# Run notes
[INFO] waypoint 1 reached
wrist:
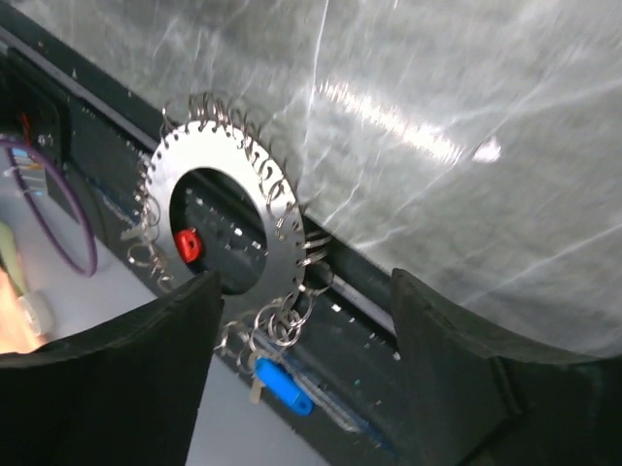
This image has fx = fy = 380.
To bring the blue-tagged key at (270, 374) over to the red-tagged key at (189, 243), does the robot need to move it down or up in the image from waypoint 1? up
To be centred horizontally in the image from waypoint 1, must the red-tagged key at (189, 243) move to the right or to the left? right
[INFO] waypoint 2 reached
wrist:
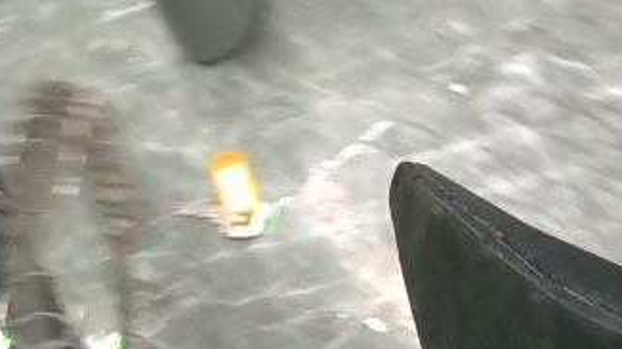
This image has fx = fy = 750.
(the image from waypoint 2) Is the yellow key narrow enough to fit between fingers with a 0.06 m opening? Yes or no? Yes
